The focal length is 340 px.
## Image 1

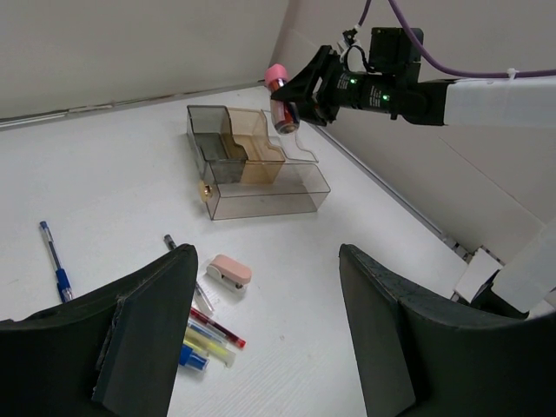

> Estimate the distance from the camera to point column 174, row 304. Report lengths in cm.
11.8cm
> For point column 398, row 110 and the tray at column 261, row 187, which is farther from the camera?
the tray at column 261, row 187
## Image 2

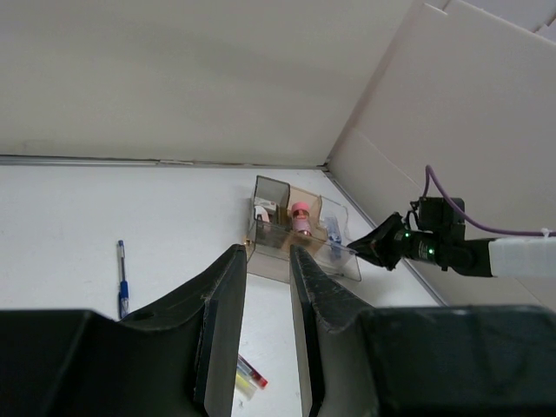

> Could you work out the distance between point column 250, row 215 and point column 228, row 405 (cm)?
63.4cm
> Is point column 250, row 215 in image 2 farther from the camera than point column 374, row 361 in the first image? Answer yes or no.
yes
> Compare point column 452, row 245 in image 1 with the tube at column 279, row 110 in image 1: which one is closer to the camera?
the tube at column 279, row 110 in image 1
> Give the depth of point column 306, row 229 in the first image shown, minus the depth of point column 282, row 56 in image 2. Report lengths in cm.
-11.7cm
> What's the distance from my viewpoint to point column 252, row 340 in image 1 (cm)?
46.1cm
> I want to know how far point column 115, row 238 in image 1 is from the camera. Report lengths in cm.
48.7cm
